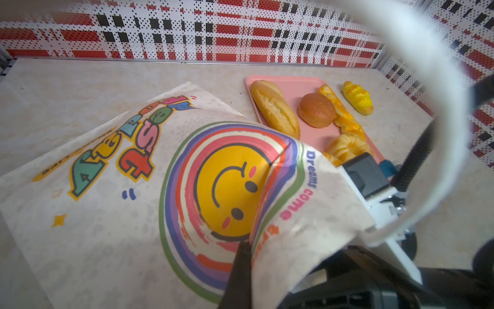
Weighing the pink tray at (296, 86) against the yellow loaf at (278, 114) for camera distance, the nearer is the yellow loaf.
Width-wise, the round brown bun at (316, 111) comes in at 9cm.
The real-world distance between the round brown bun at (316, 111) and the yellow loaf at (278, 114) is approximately 10cm.
